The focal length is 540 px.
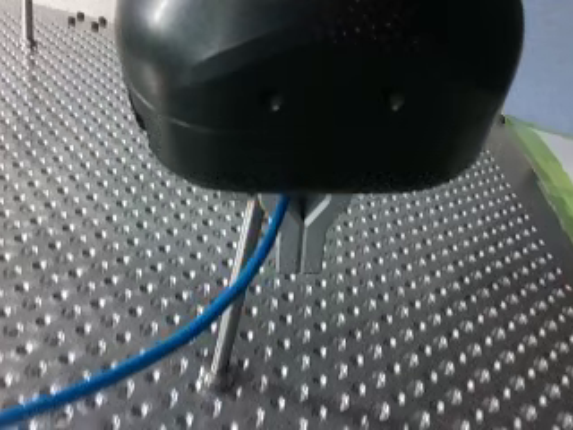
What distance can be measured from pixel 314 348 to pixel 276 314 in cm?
3.0

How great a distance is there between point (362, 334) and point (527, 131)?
0.506 metres

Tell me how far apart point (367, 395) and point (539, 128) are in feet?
1.992

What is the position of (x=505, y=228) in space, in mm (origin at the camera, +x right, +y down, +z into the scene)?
(181, 11, 460)

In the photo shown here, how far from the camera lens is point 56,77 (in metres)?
0.525

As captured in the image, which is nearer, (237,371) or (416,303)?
(237,371)

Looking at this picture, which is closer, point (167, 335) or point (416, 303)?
point (167, 335)

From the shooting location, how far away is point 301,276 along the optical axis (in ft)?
1.112

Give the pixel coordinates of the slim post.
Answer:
[233,310]

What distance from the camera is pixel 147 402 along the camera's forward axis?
23.6cm

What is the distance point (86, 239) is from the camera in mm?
325

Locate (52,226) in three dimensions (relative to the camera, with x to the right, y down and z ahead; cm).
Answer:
(-14.3, 0.7, 32.7)

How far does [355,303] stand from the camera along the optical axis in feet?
1.079

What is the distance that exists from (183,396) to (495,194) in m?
0.376

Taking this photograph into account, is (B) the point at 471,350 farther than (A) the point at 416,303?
No

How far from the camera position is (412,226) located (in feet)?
1.399

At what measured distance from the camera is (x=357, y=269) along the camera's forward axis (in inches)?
14.18

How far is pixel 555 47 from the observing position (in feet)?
2.411
